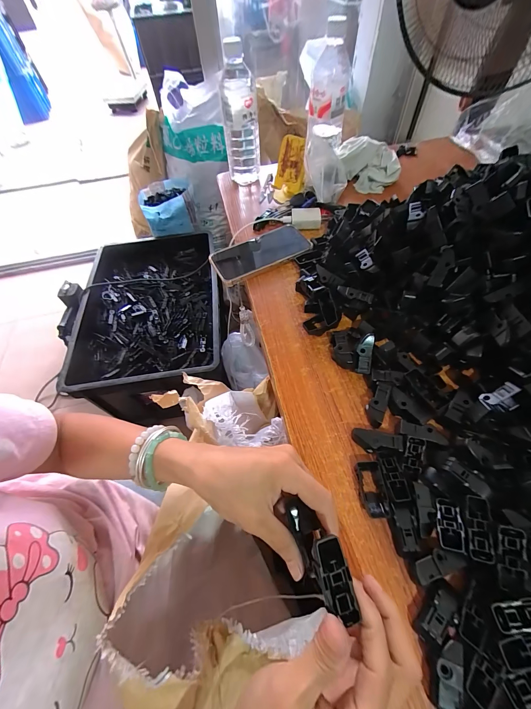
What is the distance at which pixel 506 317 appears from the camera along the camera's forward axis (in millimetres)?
296

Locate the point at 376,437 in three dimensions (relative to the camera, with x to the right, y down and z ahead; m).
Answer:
(0.115, 0.086, 0.286)

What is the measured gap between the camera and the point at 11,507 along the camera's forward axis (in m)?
0.232

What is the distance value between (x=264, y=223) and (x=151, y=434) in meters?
0.410

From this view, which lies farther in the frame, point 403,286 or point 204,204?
point 204,204

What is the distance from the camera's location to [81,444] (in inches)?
11.08

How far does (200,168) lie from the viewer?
1.023 m

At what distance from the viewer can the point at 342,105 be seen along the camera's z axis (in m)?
0.499

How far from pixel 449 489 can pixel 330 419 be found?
0.125m

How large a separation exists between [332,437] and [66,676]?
293mm

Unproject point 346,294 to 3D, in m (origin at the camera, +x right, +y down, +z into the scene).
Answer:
(0.106, -0.079, 0.361)

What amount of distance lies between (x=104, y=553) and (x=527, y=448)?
447mm

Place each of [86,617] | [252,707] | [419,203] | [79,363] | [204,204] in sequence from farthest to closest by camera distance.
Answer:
[204,204] > [79,363] > [419,203] > [86,617] > [252,707]

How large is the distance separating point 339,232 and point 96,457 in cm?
42.1

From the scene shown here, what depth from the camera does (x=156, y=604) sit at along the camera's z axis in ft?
0.956

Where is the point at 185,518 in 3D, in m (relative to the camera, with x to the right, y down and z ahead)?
(-0.080, 0.163, 0.275)

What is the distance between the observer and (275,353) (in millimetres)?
371

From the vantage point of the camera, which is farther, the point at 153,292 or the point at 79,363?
the point at 153,292

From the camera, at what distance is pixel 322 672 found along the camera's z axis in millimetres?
151

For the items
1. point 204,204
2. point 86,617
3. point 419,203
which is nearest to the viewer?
point 86,617

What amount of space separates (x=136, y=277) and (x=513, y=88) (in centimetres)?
106.2

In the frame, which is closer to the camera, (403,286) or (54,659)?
(54,659)

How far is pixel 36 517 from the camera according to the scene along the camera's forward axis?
0.239 metres
